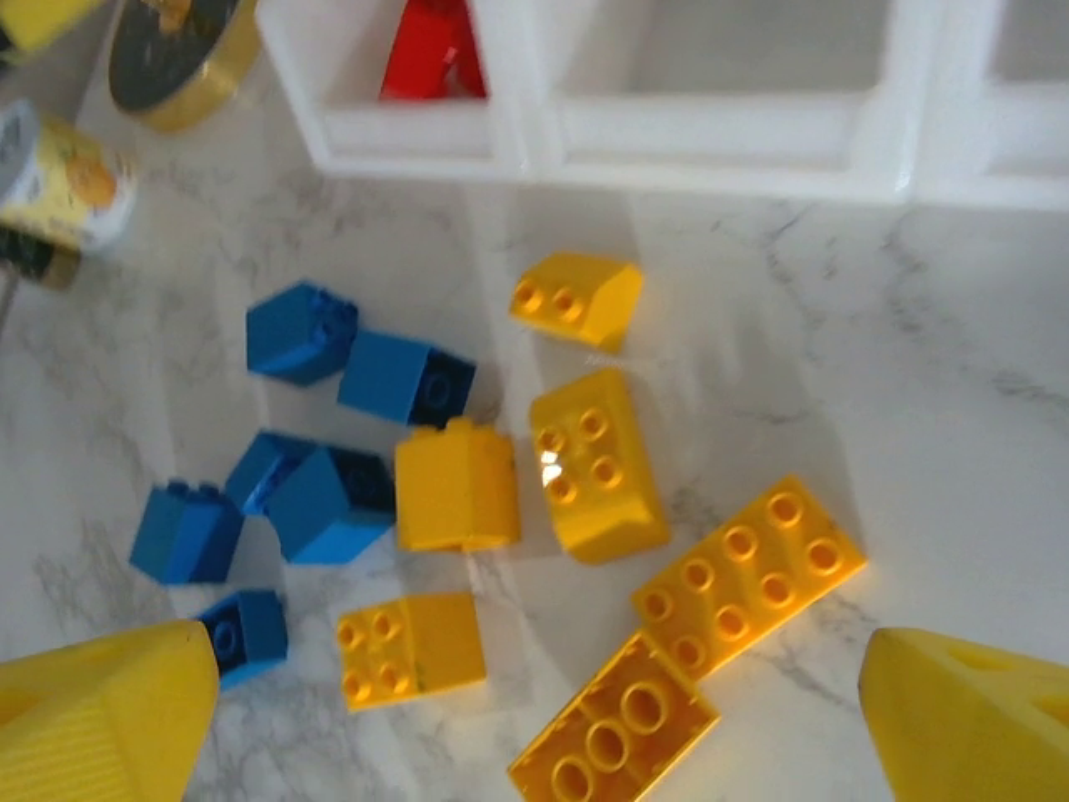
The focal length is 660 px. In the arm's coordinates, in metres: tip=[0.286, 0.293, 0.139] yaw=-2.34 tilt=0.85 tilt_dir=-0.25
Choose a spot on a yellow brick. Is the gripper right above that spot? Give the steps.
Yellow brick: pixel (780, 552)
Spot straight below the gripper: (735, 629)
Error right in the picture ≈ 0.014 m
Error up in the picture ≈ 0.021 m
Picture right, in the arm's axes = (cos(yaw), sin(yaw)) = (cos(-2.34), sin(-2.34)) = (-0.696, -0.718)
Picture up, in the arm's axes = (-sin(yaw), cos(yaw)) = (0.718, -0.696)
Move = error right × picture right + error up × picture up = 0.014 × (-0.696, -0.718) + 0.021 × (0.718, -0.696) = (0.005, -0.025) m
Goal = tip + move = (0.286, 0.293) + (0.005, -0.025) = (0.291, 0.268) m
Length of the move = √(0.005² + (-0.025)²) = 0.025 m
Lined up (within 0.02 m)? 0.025 ≥ 0.02, so no
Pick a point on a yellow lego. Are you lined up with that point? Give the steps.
Yellow lego: pixel (607, 513)
Spot straight below the gripper: (735, 629)
Error right in the picture ≈ -0.035 m
Error up in the picture ≈ 0.035 m
Picture right, in the arm's axes = (cos(yaw), sin(yaw)) = (cos(-2.34), sin(-2.34)) = (-0.696, -0.718)
Picture up, in the arm's axes = (-sin(yaw), cos(yaw)) = (0.718, -0.696)
Move = error right × picture right + error up × picture up = -0.035 × (-0.696, -0.718) + 0.035 × (0.718, -0.696) = (0.049, 0.001) m
Goal = tip + move = (0.286, 0.293) + (0.049, 0.001) = (0.335, 0.294) m
Length of the move = √(0.049² + 0.001²) = 0.049 m
Lined up (within 0.02 m)? 0.049 ≥ 0.02, so no
